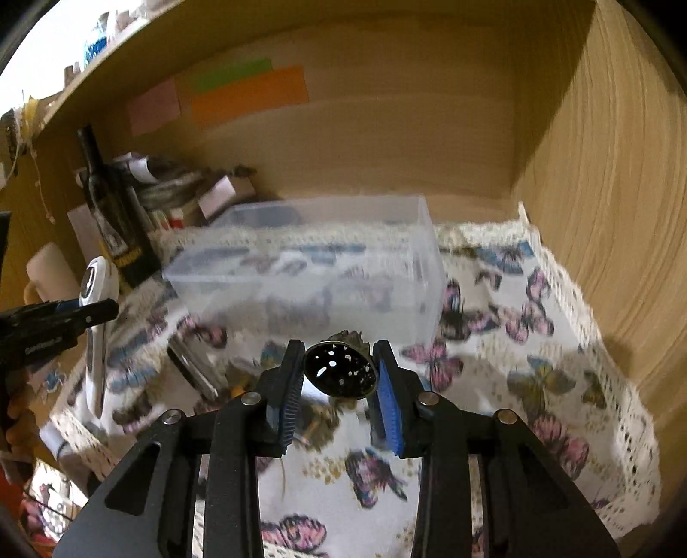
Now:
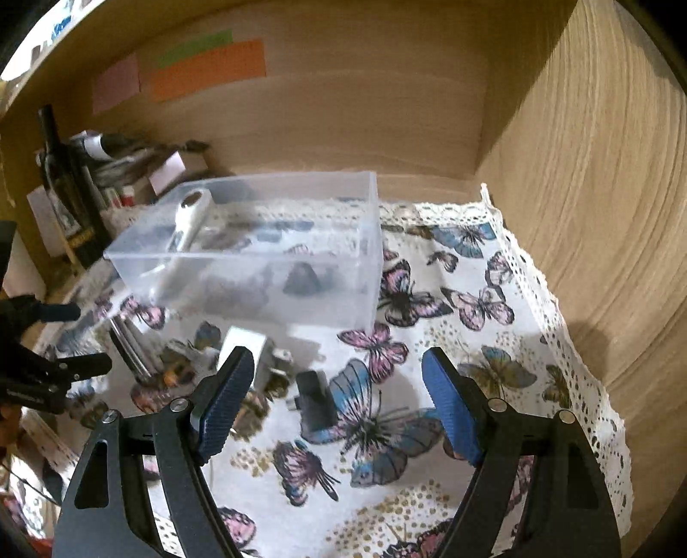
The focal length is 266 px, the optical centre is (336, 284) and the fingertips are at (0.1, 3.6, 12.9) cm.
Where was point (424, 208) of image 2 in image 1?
[467, 228]
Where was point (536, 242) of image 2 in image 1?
[571, 257]
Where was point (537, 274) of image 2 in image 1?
[573, 288]
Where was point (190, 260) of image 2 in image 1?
[248, 282]
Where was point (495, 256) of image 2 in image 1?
[534, 272]
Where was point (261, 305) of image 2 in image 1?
[323, 325]
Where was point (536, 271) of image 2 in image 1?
[572, 285]
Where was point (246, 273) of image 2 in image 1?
[305, 294]
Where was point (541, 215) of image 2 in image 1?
[574, 230]
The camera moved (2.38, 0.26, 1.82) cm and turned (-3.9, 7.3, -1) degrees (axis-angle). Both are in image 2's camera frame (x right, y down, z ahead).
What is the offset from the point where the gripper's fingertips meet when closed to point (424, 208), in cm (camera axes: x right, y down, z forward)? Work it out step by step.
Same point in image 1: (467, 228)
Lens distortion: too large to triangulate
Depth ≈ 32.8 cm
Right of the camera ≈ 11.6 cm
Down from the camera ≈ -10.1 cm
From the fingertips = (right, down, depth) - fingertips = (11.6, -10.1, 32.8) - (0.1, 3.6, 12.9) = (11.5, -13.7, 19.9) cm
Is that point where the fingertips would close? no
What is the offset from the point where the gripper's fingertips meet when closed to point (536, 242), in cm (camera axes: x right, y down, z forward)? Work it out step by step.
Same point in image 1: (571, 257)
Lens distortion: too large to triangulate
Depth ≈ 20.7 cm
Right of the camera ≈ 20.0 cm
Down from the camera ≈ -4.2 cm
From the fingertips = (right, down, depth) - fingertips = (20.0, -4.2, 20.7) - (0.1, 3.6, 12.9) = (19.9, -7.8, 7.8) cm
Is that point where the fingertips would close? no
